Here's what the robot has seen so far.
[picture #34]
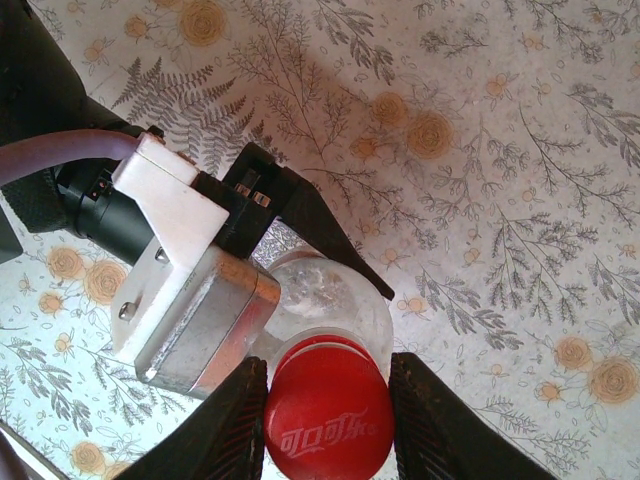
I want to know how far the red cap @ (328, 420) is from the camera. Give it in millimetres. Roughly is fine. 84 mm
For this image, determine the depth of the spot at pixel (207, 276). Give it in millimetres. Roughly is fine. 101 mm
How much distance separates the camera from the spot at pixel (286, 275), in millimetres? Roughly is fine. 161 mm
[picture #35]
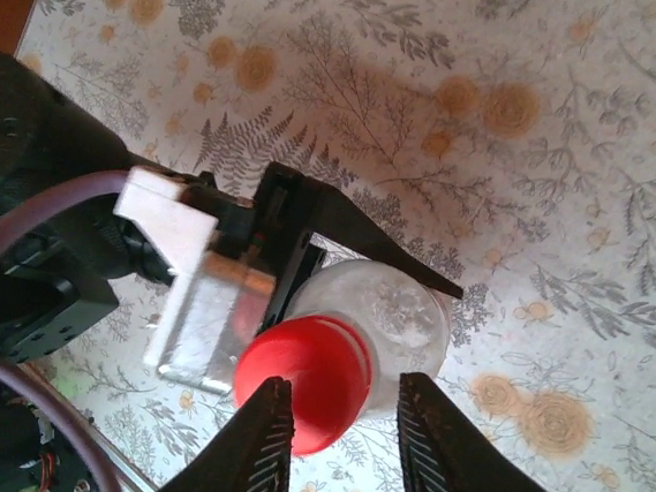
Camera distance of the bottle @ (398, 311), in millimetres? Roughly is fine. 170 mm
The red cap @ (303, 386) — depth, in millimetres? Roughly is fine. 105 mm
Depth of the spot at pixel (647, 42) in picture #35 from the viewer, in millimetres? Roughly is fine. 285 mm
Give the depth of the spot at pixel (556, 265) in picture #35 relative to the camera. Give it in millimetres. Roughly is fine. 303 mm
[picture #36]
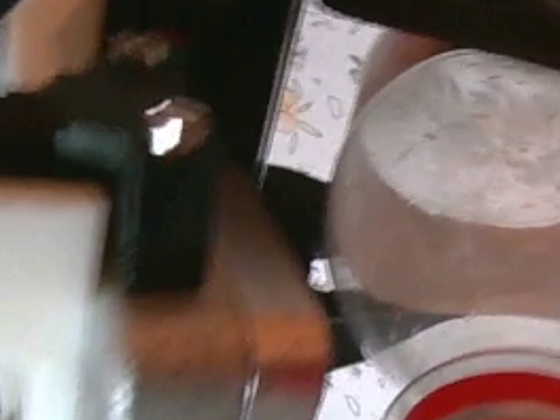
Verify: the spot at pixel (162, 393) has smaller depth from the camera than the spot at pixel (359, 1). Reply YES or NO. YES
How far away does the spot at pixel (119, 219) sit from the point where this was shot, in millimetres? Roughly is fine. 83 mm
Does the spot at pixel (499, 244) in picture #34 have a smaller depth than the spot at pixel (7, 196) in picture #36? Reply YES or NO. NO
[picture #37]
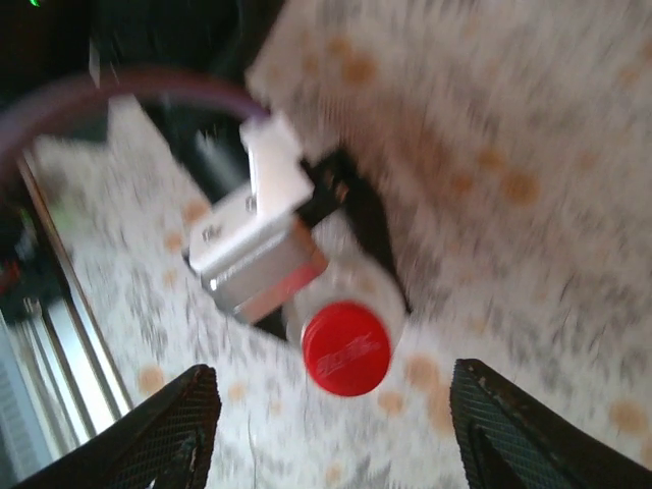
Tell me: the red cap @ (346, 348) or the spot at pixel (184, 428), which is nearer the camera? the spot at pixel (184, 428)
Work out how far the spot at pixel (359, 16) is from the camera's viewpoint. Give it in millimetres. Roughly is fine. 460 mm
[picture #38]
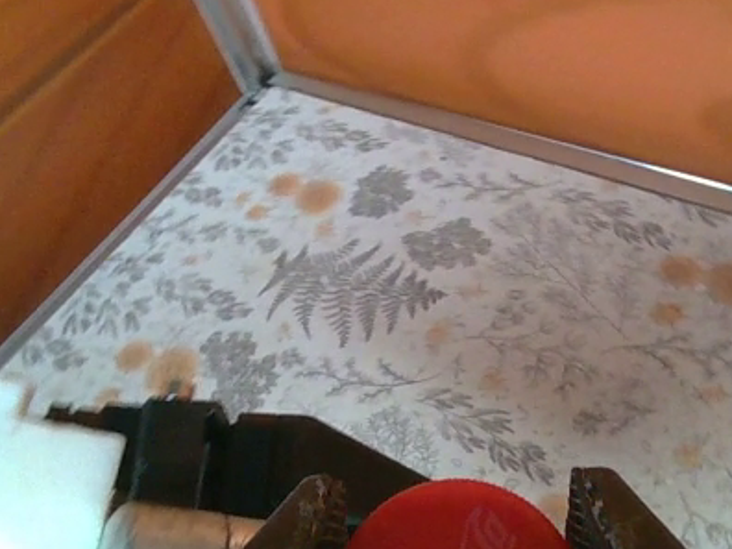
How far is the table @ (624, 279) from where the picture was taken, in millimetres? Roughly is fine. 520 mm
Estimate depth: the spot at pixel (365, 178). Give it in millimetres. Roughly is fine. 659 mm
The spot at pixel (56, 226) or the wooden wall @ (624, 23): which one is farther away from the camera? the spot at pixel (56, 226)
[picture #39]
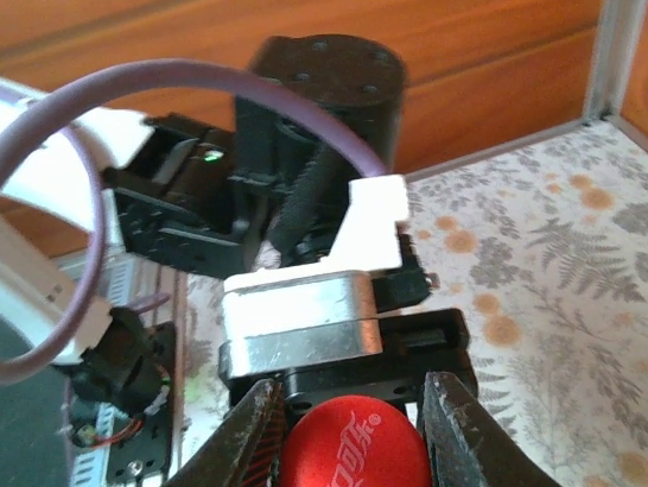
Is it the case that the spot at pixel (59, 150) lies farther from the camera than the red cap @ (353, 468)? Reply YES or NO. YES
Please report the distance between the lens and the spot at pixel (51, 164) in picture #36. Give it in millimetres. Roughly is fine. 82 mm
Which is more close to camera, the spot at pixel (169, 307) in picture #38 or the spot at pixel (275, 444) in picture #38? the spot at pixel (275, 444) in picture #38
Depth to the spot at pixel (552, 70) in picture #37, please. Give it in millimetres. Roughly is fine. 413 mm
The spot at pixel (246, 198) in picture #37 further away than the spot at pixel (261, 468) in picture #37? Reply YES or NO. NO
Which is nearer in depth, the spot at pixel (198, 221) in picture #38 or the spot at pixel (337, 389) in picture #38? the spot at pixel (337, 389) in picture #38
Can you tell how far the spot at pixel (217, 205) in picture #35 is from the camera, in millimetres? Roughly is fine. 149 mm
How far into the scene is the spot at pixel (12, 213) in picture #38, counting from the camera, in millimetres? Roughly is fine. 679 mm
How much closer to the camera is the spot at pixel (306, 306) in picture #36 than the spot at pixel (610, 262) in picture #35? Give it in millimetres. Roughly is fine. 198 mm
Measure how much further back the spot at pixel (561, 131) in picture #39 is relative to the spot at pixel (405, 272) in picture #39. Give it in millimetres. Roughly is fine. 609 mm
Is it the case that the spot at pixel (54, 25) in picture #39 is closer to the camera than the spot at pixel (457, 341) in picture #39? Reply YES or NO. NO
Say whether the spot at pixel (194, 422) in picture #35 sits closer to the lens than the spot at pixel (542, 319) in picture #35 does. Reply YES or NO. NO
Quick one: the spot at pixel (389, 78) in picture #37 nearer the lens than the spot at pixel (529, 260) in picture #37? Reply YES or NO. NO
